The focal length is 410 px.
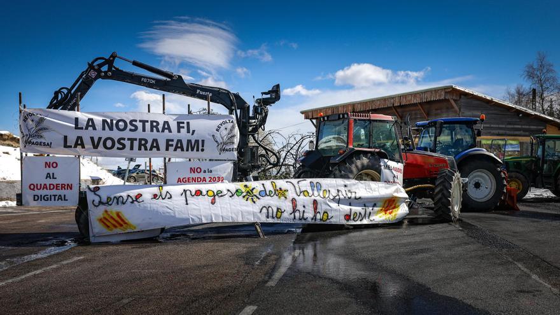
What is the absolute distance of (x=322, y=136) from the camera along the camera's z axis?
32.3 feet

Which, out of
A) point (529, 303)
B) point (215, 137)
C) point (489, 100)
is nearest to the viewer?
point (529, 303)

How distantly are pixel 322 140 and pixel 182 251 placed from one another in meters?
4.65

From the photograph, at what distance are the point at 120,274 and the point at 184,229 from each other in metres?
3.79

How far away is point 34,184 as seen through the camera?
24.5ft

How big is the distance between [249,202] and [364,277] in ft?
10.9

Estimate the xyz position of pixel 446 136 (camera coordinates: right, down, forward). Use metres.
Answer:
(4.92, -0.62, 12.22)

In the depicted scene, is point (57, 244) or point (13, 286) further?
point (57, 244)

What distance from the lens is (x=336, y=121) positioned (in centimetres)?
952

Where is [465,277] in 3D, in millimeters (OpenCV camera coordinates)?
(2112, 1362, 4707)

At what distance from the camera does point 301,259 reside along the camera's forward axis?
566 cm

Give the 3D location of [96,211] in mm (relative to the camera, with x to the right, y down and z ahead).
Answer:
(-3142, 926, 7074)

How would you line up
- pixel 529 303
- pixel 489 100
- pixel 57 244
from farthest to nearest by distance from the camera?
1. pixel 489 100
2. pixel 57 244
3. pixel 529 303

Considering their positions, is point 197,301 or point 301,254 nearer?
point 197,301

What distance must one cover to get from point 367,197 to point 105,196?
490 cm

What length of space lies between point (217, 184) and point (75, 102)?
24.5ft

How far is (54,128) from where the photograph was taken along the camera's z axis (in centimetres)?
771

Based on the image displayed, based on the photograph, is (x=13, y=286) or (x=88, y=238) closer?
(x=13, y=286)

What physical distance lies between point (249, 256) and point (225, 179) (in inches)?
122

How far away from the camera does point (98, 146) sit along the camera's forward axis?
7.90 m

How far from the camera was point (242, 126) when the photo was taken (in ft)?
48.7

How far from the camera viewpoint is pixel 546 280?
180 inches

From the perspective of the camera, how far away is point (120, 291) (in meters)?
4.36
